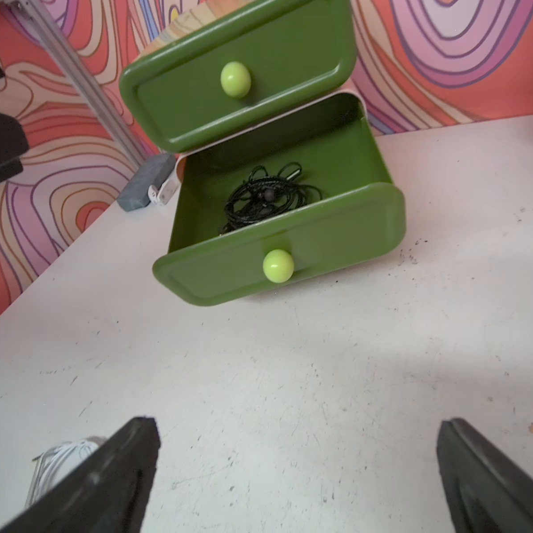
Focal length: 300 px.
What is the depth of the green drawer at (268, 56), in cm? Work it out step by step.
Physical size ≈ 20.4 cm
Edges: (135, 117), (351, 19)
Apparent size = √((351 − 135)² + (117 − 19)²) = 237 px
Depth = focal length × physical size ÷ apparent size = 300 × 20.4 ÷ 237 = 25.8 cm
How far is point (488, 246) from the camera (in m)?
0.293
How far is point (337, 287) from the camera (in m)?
0.327
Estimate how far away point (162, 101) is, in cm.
27.2
